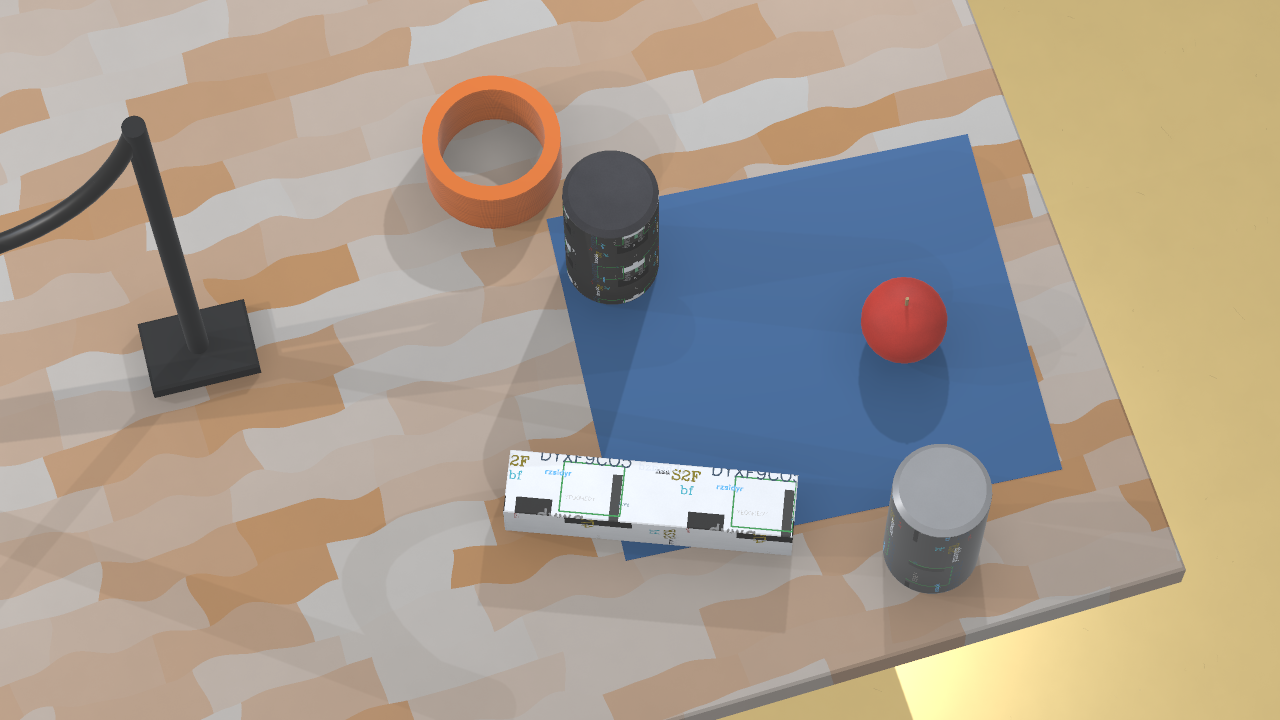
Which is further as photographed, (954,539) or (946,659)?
(946,659)

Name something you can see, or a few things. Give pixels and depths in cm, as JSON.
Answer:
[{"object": "can", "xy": [936, 518], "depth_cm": 243.6}, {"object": "box", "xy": [650, 502], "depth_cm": 253.0}]

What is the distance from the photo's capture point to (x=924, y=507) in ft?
8.00

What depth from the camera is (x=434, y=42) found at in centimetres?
271.0

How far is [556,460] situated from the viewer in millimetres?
2543

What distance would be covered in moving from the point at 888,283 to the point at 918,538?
0.22 meters

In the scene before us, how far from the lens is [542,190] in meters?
2.63

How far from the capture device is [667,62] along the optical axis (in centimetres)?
270.3

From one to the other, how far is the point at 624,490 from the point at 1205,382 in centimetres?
122.2

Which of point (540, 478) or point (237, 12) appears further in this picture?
point (237, 12)

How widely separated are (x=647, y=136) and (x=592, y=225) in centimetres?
18.0

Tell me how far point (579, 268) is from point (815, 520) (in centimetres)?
24.0

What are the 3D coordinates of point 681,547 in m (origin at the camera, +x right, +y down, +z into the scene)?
(0.029, 0.129, 2.558)

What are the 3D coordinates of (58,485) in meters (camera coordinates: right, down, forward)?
(-0.404, 0.087, 2.579)

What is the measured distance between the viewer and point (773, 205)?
265.8cm

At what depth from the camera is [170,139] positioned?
8.795ft

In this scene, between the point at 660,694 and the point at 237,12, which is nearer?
the point at 660,694

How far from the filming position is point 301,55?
2706mm
